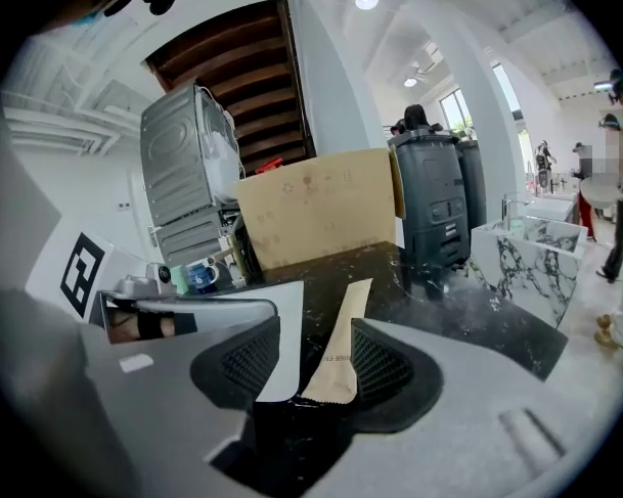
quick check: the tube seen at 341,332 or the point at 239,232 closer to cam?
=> tube seen at 341,332
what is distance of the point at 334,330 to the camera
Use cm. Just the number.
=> 19.9
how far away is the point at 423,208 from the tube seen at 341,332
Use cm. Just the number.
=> 88.2
